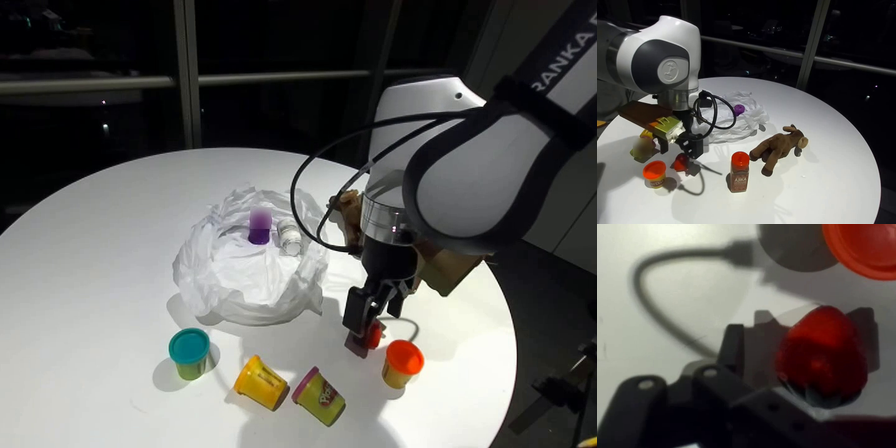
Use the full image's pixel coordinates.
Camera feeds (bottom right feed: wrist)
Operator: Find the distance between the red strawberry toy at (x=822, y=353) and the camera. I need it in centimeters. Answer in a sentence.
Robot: The camera is 16.7 cm from the red strawberry toy at (x=822, y=353).
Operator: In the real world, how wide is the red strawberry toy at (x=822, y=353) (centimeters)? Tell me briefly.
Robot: About 4.5 cm.
